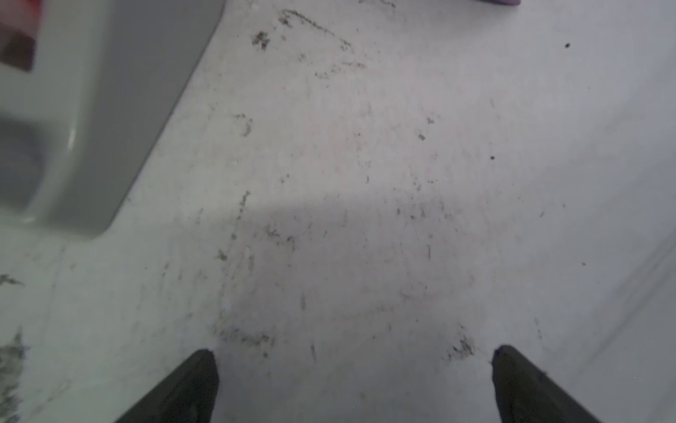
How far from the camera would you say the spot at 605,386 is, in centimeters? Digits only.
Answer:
12.1
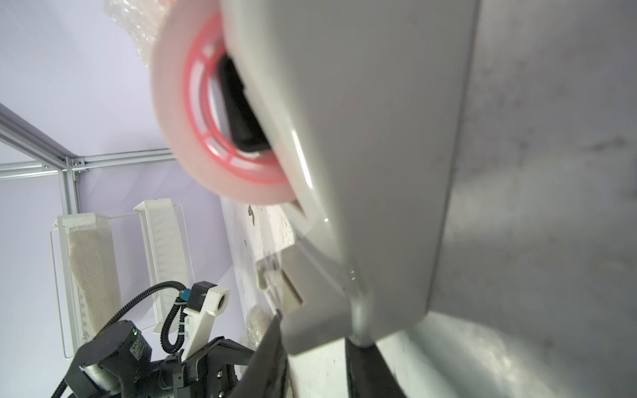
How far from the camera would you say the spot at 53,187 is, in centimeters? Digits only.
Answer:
65.9
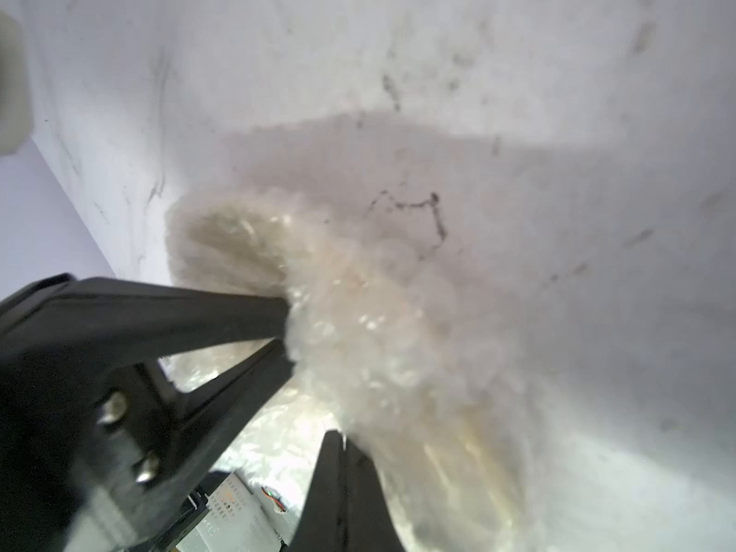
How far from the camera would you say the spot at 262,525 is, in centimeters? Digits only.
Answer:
68.3
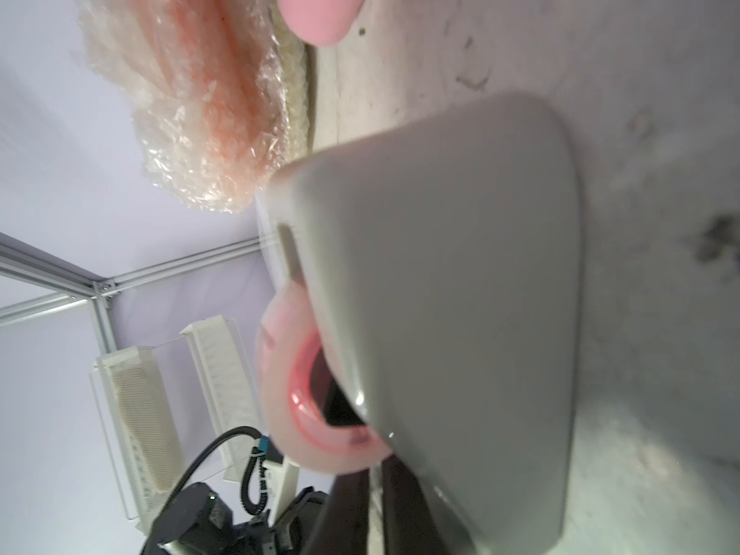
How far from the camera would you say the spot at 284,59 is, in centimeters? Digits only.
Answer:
13.3
